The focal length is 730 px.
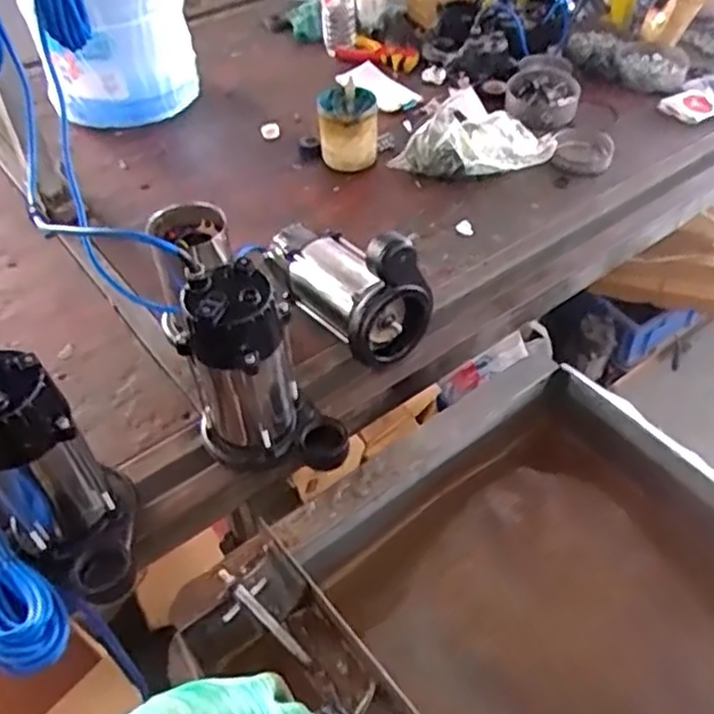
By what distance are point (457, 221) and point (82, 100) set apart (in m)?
0.68

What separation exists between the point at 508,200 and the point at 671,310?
0.70 meters

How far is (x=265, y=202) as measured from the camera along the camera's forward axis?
1145 millimetres

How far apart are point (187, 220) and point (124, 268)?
0.19 meters

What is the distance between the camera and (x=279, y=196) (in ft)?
3.74

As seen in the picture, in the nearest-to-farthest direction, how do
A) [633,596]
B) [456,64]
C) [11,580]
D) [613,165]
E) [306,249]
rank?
[11,580] → [633,596] → [306,249] → [613,165] → [456,64]

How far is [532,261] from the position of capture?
103.7cm

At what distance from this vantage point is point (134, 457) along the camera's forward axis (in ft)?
2.77

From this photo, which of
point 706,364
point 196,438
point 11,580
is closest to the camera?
point 11,580

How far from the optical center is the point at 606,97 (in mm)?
1275

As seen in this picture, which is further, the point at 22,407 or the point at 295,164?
the point at 295,164

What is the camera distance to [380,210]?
111.4 cm

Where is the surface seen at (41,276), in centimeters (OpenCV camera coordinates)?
(-43.4, -11.2, 102.7)

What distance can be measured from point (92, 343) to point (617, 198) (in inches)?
31.41

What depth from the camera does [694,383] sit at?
1805 mm

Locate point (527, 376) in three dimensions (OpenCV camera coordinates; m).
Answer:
(0.210, 0.024, 0.886)

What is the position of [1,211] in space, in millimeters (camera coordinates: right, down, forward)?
(-521, -214, 1098)

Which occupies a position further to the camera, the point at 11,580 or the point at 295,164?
the point at 295,164

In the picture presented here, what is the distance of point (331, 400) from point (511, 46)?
83.5 centimetres

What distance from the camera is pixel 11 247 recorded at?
107.8cm

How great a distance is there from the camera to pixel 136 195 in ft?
3.78

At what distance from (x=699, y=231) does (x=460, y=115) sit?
64.1 centimetres

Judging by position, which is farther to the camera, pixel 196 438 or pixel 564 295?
pixel 564 295
